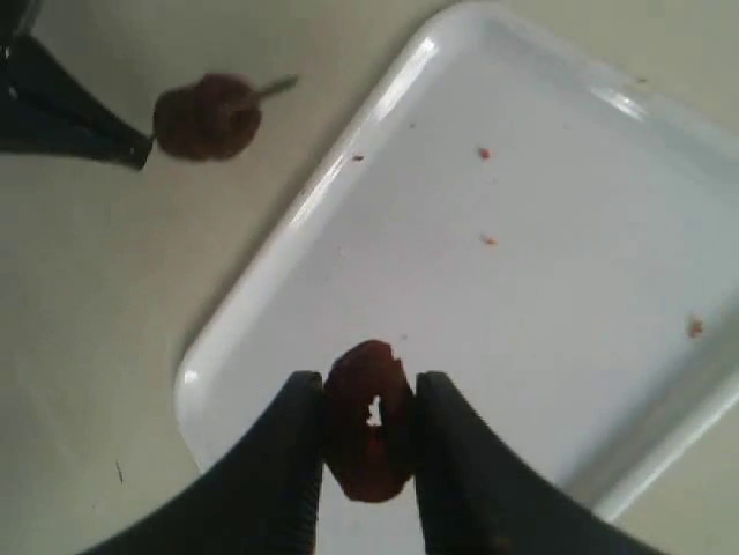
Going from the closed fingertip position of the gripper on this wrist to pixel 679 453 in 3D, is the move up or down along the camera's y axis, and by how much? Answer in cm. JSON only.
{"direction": "down", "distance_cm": 3.2}

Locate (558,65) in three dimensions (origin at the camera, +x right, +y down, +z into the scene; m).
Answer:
(0.076, -0.076, 0.229)

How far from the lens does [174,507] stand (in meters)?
0.070

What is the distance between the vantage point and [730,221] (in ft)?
0.625

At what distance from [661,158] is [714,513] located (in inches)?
4.65

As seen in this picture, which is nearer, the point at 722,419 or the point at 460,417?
the point at 460,417

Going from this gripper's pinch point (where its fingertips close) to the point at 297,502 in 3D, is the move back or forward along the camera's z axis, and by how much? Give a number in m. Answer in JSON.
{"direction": "back", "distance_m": 0.035}

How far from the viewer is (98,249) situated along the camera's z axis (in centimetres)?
38.8

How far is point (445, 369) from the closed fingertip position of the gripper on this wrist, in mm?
121

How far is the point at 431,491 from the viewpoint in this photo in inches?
3.86

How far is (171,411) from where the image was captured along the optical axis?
323 mm

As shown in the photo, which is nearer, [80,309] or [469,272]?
[469,272]

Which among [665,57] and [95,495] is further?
[95,495]

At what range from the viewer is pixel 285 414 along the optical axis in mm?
95

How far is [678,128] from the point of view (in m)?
0.202

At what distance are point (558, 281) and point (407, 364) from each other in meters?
0.072

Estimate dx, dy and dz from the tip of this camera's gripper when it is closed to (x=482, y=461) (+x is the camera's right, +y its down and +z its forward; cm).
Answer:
(1.7, -0.2, -3.8)

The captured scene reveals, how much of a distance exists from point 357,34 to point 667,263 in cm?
18.6

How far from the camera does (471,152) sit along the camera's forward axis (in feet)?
0.802

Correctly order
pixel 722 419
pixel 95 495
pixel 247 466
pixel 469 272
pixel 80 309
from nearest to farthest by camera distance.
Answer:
1. pixel 247 466
2. pixel 722 419
3. pixel 469 272
4. pixel 95 495
5. pixel 80 309

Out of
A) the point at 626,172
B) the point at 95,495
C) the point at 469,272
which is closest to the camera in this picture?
the point at 626,172

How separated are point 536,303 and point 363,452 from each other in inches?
5.24

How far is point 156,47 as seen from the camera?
390 millimetres

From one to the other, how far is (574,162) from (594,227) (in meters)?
0.027

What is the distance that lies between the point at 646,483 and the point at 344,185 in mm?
174

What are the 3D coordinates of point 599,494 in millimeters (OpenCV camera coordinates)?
(80, 82, 198)

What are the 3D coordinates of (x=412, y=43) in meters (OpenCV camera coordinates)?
(0.021, -0.097, 0.263)
